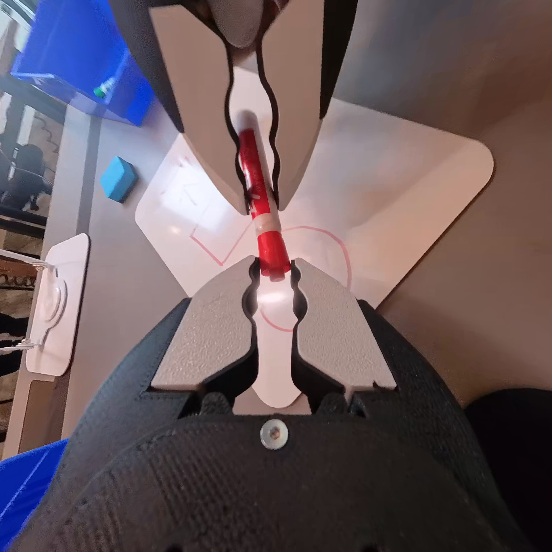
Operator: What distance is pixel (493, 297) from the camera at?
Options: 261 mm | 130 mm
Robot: 130 mm
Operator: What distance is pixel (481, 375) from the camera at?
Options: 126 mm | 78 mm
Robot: 126 mm
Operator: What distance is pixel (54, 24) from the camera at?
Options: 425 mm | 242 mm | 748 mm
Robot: 425 mm
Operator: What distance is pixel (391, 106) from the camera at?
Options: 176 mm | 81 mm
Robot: 176 mm
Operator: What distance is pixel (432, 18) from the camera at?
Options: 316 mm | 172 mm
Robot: 172 mm
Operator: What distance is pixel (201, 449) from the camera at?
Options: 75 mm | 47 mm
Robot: 47 mm
